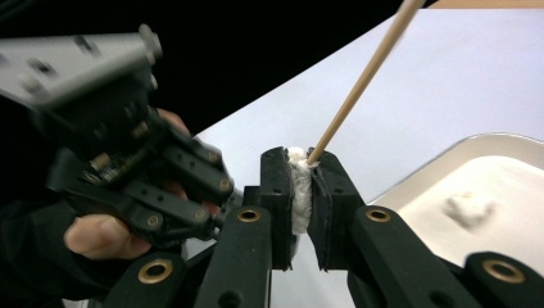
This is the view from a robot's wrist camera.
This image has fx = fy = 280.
camera-to-pixel (309, 170) distance (inches)	4.0
depth at pixel (73, 94) (inches)	4.6
farther one between pixel (467, 99) and pixel (521, 180)	pixel (467, 99)
